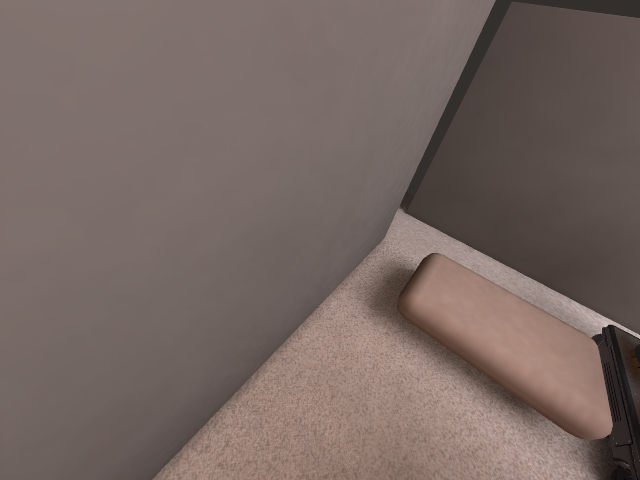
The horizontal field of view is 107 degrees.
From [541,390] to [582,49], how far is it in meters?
1.570

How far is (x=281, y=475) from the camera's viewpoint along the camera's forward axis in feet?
2.601

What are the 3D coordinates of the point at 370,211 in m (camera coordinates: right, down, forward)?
(0.236, -0.133, 1.106)

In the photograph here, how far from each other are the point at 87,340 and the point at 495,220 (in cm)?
211.8

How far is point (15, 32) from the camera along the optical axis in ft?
0.535

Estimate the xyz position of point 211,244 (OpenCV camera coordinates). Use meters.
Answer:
(-0.189, 0.008, 0.414)

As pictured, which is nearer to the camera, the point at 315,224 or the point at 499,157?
the point at 315,224

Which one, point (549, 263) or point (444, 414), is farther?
point (549, 263)

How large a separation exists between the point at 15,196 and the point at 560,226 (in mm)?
2203

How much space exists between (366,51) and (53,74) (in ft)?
1.585

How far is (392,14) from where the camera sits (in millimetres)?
475

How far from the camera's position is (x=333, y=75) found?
433mm

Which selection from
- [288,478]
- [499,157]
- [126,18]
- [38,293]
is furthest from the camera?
[499,157]

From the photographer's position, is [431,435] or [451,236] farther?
[451,236]

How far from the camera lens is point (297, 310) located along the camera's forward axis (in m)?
1.015

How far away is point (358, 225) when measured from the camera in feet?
3.512

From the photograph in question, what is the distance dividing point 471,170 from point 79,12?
1952 mm

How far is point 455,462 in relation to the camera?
89.1 centimetres

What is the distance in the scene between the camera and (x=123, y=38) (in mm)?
204

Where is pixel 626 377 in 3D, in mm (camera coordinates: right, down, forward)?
(1410, 632, 1089)

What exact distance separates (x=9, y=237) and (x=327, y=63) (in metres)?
0.461

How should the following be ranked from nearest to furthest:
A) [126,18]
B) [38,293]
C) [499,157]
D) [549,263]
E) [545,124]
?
[126,18]
[38,293]
[545,124]
[499,157]
[549,263]

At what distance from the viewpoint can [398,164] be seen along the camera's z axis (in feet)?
3.493
